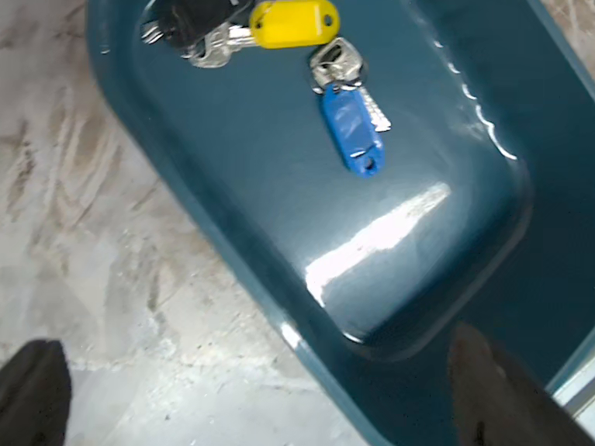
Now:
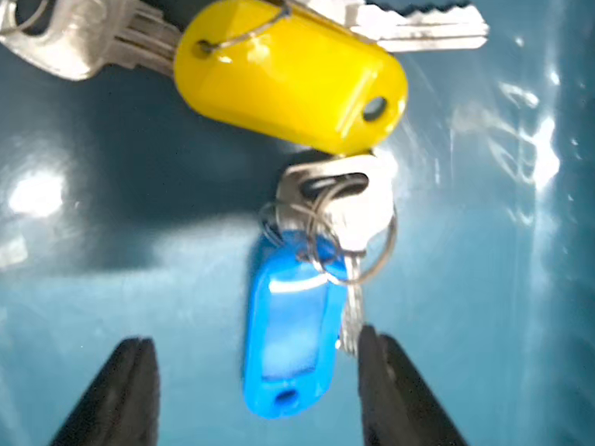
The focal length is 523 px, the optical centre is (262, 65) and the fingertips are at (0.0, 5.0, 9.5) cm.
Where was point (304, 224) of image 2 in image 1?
[328, 77]
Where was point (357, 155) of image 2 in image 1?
[332, 40]
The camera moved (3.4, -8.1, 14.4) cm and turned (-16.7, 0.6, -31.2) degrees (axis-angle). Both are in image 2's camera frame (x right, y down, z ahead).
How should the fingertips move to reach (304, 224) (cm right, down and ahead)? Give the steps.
In image 1: (328, 77)
Lens distortion: small
Without the rotation = (328, 77) rotated by (16.7, -0.6, 31.2) degrees = (350, -38)
Parallax in y = -38 - 224 = -262 px
Pixels from centre = -38 - 65 = -103 px
Depth = (focal length × move down - pixels from centre × move ahead) / parallax = (523 × (-8.1) - (-103) × 14.4) / (-262) = (-4236.3 - (-1483.2)) / (-262) = -2753.1 / (-262) = 10.5 cm
Right of the camera ≈ 0.8 cm
Down from the camera ≈ 3.0 cm
Offset = (right, down, depth) - fingertips = (0.8, 3.0, 10.5) - (0.0, 5.0, 9.5) = (0.8, -2.0, 1.0) cm
Between the fingers? no
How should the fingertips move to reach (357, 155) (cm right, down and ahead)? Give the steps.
In image 1: (332, 40)
Lens distortion: small
Without the rotation = (332, 40) rotated by (16.7, -0.6, 31.2) degrees = (375, -70)
Parallax in y = -70 - 155 = -225 px
Pixels from centre = -70 - 65 = -135 px
Depth = (focal length × move down - pixels from centre × move ahead) / parallax = (523 × (-8.1) - (-135) × 14.4) / (-225) = (-4236.3 - (-1944)) / (-225) = -2292.3 / (-225) = 10.2 cm
Right of the camera ≈ 1.9 cm
Down from the camera ≈ 1.6 cm
Offset = (right, down, depth) - fingertips = (1.9, 1.6, 10.2) - (0.0, 5.0, 9.5) = (1.9, -3.4, 0.7) cm
Between the fingers? no
